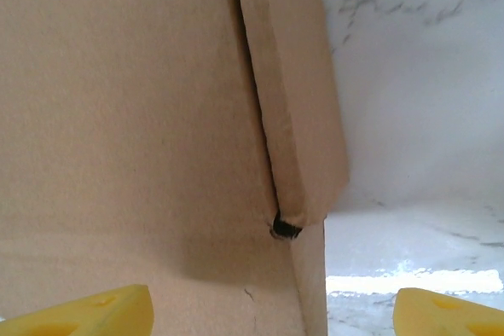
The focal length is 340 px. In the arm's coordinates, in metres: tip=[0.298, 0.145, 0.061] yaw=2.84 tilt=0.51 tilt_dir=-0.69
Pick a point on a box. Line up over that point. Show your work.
Box: at (171, 145)
Where the gripper would land: (274, 302)
Gap right in the picture: about -0.031 m
Gap up in the picture: about 0.042 m
Picture right, in the arm's axes = (cos(yaw), sin(yaw)) = (cos(2.84), sin(2.84)) = (-0.955, 0.297)
Picture up, in the arm's axes = (-sin(yaw), cos(yaw)) = (-0.297, -0.955)
Move = gap right * picture right + gap up * picture up = -0.031 * (-0.955, 0.297) + 0.042 * (-0.297, -0.955) = (0.017, -0.049) m
Goal = tip + move = (0.298, 0.145) + (0.017, -0.049) = (0.315, 0.096) m
Distance to move = sqrt(0.017^2 + (-0.049)^2) = 0.052 m
Lined up before the move (within 0.02 m)? 0.052 >= 0.02, so no
